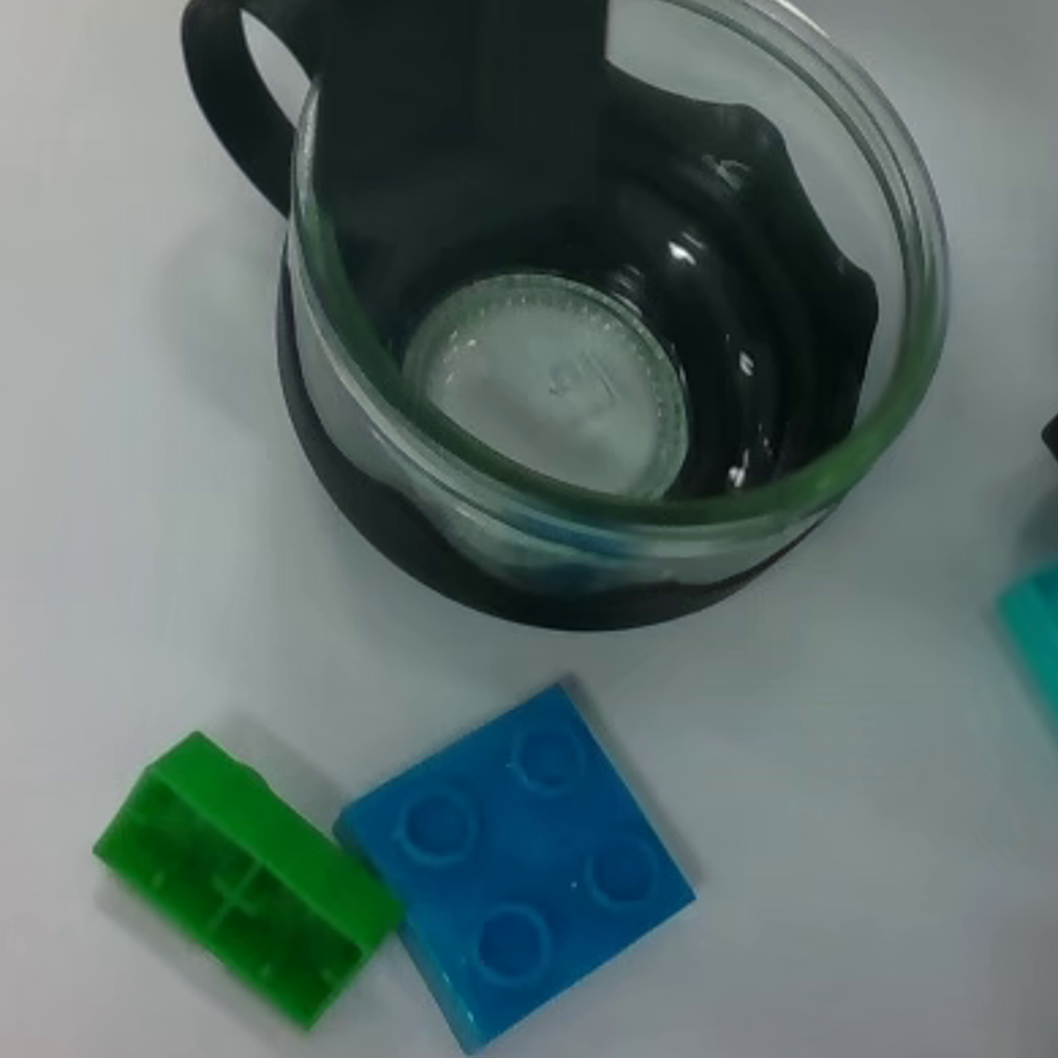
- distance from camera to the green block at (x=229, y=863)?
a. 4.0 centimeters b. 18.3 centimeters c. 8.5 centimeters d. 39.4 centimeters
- b.
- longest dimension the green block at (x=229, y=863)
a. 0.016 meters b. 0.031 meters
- b.
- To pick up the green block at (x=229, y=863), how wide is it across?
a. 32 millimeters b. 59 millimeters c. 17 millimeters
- c.
